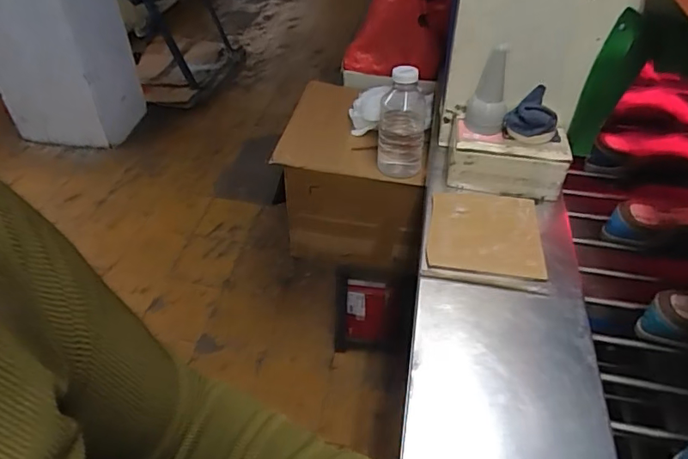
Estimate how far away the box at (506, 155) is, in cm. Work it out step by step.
Edges: (447, 145), (571, 163)
True size: about 22.5 cm
Size in the image = sqrt((571 - 447)^2 + (163 - 145)^2) = 125 px
Focal length: about 510 px
Distance = focal length * true size / size in the image = 510 * 22.5 / 125 = 91.8 cm
